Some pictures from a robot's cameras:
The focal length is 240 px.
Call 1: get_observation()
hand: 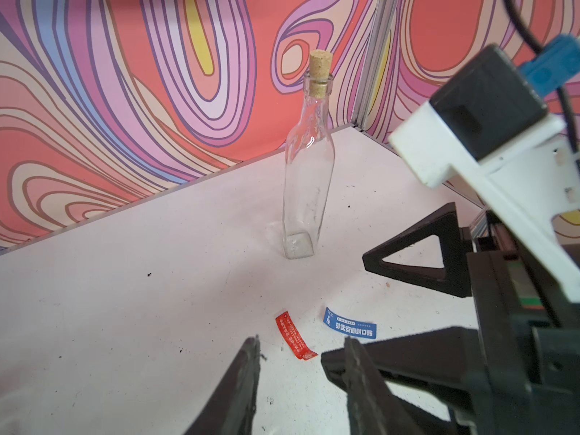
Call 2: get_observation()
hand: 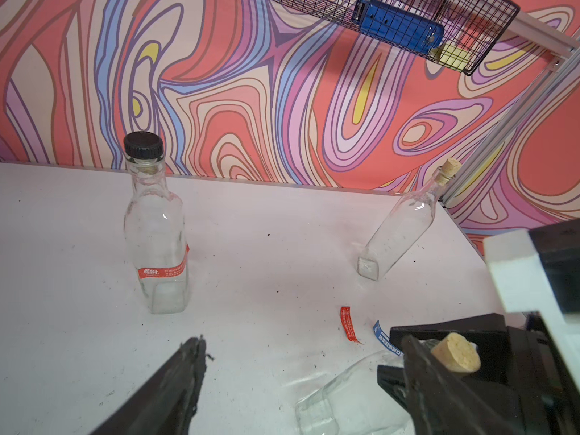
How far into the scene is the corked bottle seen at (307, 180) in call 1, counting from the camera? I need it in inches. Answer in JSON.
{"value_in": 11.8}
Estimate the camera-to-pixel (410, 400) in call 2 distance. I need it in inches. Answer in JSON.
{"value_in": 3.4}
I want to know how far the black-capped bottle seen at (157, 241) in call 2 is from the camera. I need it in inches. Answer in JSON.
{"value_in": 10.5}
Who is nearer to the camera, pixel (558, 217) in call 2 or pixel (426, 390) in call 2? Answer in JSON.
{"value": "pixel (426, 390) in call 2"}
